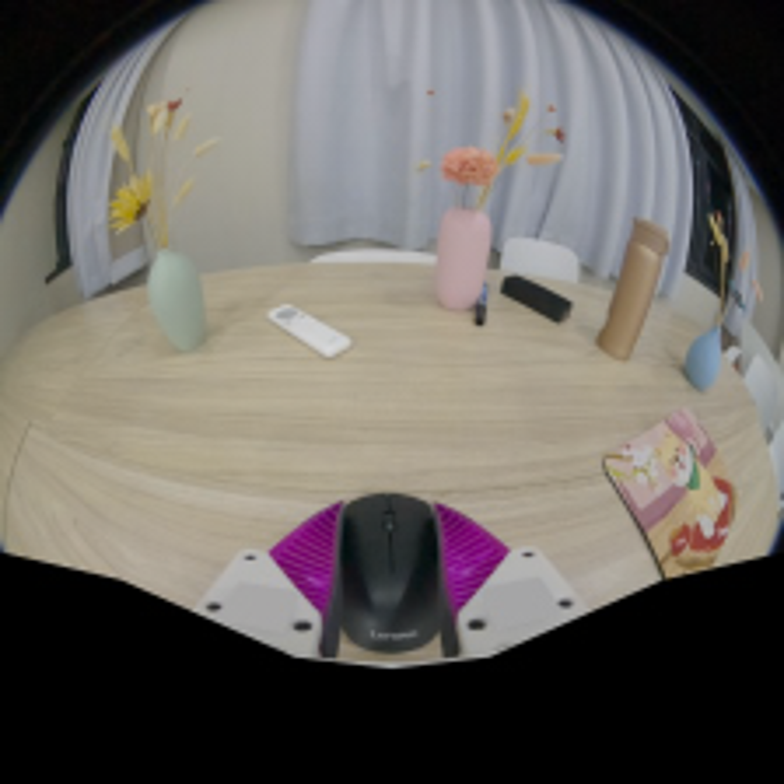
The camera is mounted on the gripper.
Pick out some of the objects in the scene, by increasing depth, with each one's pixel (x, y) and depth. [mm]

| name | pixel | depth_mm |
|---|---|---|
| green vase | [173, 281] | 259 |
| white remote control | [327, 341] | 339 |
| pink vase | [463, 236] | 346 |
| black rectangular case | [526, 292] | 450 |
| white chair | [533, 257] | 894 |

